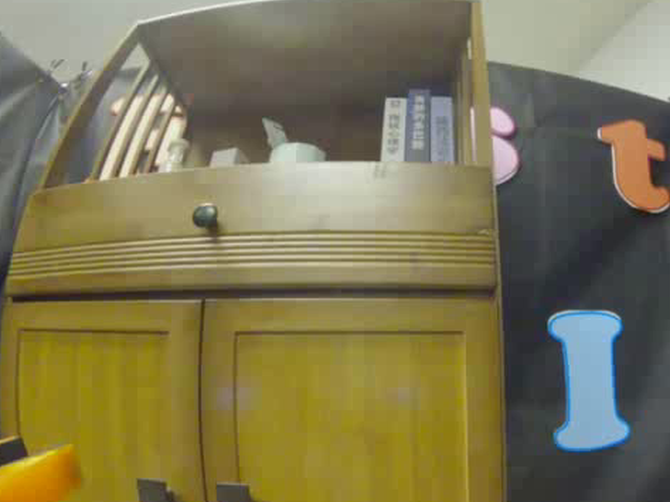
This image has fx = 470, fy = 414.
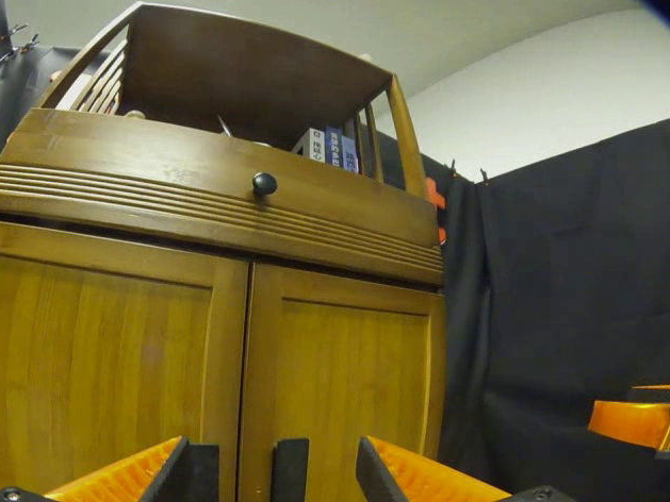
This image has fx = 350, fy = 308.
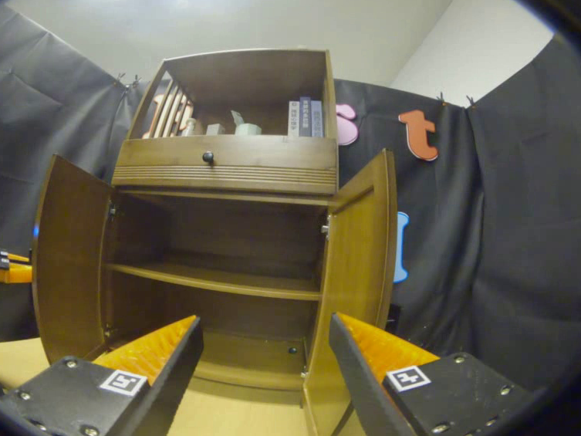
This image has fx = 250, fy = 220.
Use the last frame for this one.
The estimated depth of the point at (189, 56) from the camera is 0.633m.
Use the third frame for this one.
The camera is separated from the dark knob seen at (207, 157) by 0.494m.
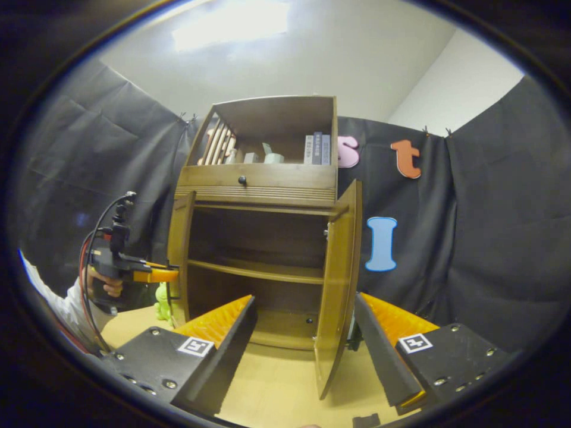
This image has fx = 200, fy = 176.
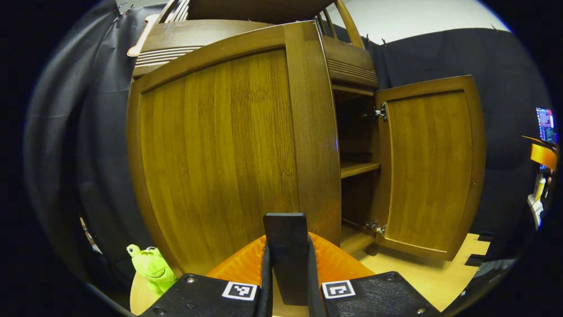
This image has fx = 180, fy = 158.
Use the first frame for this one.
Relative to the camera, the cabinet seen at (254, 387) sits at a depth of 0.389m.
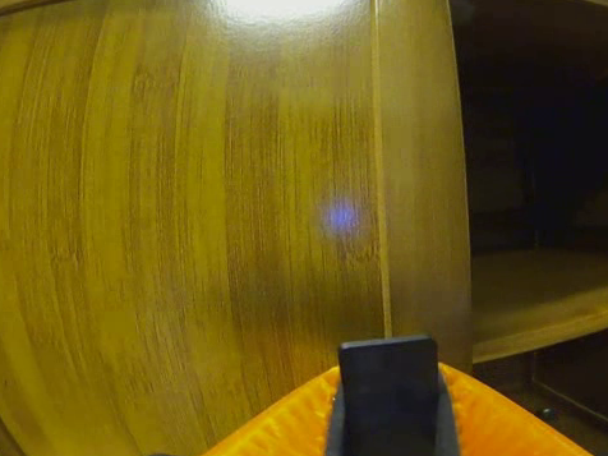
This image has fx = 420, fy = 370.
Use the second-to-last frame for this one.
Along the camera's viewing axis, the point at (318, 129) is 0.153m out.
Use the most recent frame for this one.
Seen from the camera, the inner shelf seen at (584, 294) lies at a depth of 0.223m.
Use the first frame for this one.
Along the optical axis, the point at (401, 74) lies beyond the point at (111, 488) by 0.480m.
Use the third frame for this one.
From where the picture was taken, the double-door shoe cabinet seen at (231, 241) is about 0.827m away.
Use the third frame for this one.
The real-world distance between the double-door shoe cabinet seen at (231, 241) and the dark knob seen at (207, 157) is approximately 0.412m.
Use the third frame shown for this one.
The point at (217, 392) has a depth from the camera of 0.419m.
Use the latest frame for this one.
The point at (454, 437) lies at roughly 0.089m from the camera.
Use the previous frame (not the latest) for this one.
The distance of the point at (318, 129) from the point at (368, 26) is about 1.719m.
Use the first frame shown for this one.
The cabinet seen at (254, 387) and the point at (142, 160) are 0.631m apart.
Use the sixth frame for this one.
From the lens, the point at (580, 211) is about 0.399m away.
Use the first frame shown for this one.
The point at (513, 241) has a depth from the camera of 0.847m.
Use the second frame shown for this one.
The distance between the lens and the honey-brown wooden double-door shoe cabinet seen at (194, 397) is 0.238m.
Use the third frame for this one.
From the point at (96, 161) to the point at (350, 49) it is 2.535m.
